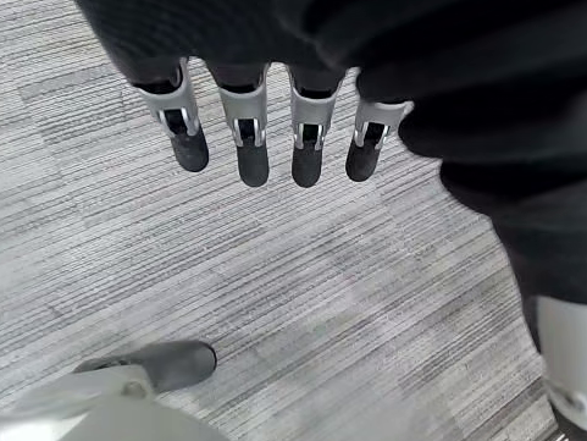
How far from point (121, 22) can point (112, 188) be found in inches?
19.22

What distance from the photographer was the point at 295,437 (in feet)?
1.69

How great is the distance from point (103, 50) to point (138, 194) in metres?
0.20

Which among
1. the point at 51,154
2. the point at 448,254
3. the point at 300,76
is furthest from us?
the point at 448,254

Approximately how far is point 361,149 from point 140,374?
0.976 feet

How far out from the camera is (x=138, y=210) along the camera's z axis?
0.52 meters

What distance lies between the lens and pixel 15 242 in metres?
0.48

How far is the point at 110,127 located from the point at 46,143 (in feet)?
0.26

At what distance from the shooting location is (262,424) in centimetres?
51.0

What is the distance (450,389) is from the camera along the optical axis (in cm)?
57.4

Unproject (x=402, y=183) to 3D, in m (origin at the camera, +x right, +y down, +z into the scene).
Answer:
(0.179, -0.060, 0.627)

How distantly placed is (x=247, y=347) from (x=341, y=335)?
13.8 cm

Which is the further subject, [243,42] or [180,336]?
[180,336]

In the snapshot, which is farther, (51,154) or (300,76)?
(51,154)

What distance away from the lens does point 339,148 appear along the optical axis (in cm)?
61.3

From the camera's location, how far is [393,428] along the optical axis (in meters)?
0.55

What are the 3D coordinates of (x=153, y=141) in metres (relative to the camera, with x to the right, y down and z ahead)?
(-0.193, -0.109, 0.539)

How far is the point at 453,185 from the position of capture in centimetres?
7.0

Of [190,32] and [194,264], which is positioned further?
[194,264]

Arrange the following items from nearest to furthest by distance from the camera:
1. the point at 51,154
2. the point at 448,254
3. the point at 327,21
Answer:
the point at 327,21 → the point at 51,154 → the point at 448,254

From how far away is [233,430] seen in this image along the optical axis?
0.50m

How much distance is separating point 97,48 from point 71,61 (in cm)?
3.8

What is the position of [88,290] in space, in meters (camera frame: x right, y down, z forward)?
(-0.259, 0.089, 0.490)
